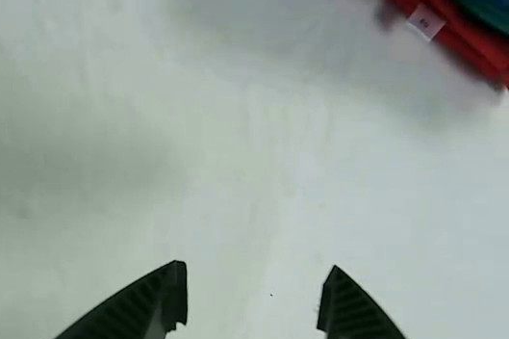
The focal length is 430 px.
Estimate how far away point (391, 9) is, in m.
0.210
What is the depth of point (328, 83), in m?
0.203
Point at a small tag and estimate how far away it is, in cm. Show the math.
Pixel: (424, 23)
Edges: (413, 13), (437, 33)
Size in the image = sqrt((437 - 413)^2 + (33 - 13)^2) = 31 px
Actual size ≈ 1.4 cm
Distance = focal length * actual size / size in the image = 430 * 1.4 / 31 = 19.4 cm
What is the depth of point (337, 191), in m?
0.205
